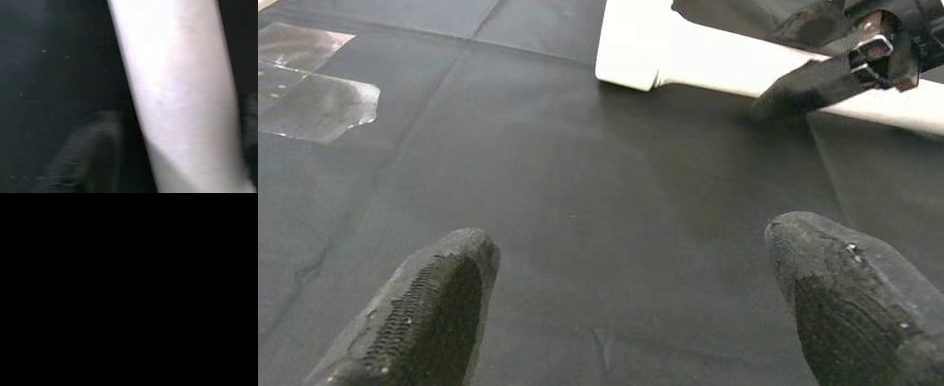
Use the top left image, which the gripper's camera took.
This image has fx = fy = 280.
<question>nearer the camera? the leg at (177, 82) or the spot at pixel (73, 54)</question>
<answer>the leg at (177, 82)</answer>
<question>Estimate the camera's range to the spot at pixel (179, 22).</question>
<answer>The camera is 7.9 cm from the spot at pixel (179, 22).</answer>
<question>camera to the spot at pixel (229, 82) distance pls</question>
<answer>Looks like 8.7 cm.</answer>
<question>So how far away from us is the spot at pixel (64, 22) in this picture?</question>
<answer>10.8 cm.</answer>
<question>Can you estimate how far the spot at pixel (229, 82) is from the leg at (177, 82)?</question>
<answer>approx 1.9 cm</answer>
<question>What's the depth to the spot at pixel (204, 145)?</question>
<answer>The camera is 8.3 cm from the spot at pixel (204, 145).</answer>
